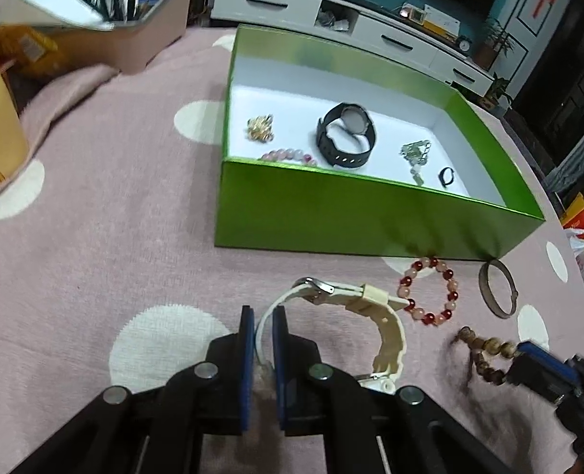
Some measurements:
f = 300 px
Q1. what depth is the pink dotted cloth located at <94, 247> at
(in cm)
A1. It's roughly 15.3cm from the lens.

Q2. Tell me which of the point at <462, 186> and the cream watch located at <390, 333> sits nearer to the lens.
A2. Should be the cream watch located at <390, 333>.

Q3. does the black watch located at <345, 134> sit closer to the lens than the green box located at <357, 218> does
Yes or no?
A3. No

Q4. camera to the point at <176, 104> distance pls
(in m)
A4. The camera is 0.246m from the point at <176, 104>.

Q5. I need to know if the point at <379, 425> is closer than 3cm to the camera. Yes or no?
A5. No

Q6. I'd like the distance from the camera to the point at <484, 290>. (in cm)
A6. 22.2cm or so.

